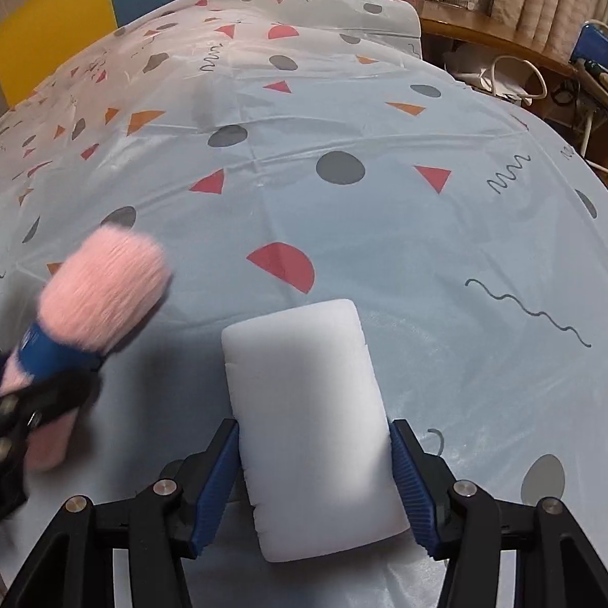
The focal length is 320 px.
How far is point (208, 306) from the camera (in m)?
0.150
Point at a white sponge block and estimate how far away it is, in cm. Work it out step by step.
Location: (310, 425)
Endpoints: (239, 446), (386, 415)
Size in pixels = √((386 - 239)² + (446 - 415)²) = 150 px
Physical size ≈ 5.5 cm
Distance from the camera = focal length × physical size / size in pixels = 320 × 5.5 / 150 = 11.7 cm
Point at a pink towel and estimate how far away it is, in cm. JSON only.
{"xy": [104, 296], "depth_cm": 11.5}
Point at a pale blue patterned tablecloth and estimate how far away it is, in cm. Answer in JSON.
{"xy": [372, 213], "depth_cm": 16.7}
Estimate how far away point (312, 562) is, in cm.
10.9
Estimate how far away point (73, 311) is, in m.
0.107
